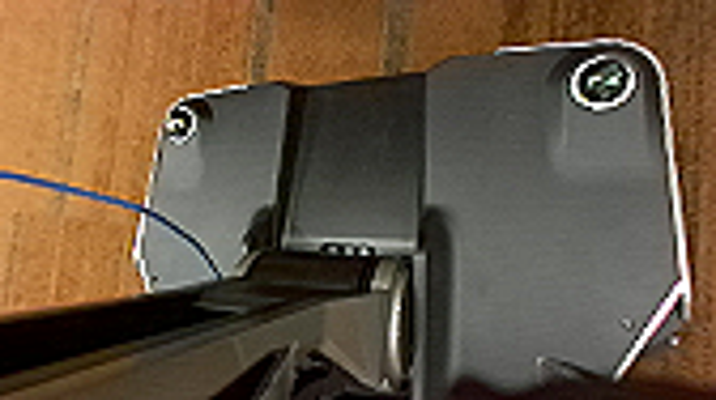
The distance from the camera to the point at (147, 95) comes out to 98.5cm.
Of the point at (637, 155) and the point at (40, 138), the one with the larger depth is the point at (40, 138).
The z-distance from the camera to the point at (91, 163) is 104.4cm.
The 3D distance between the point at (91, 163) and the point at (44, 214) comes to 25.2cm.
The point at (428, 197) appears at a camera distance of 41.3cm.
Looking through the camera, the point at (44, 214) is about 112.3cm away.
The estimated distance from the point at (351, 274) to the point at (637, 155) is 28.9cm.
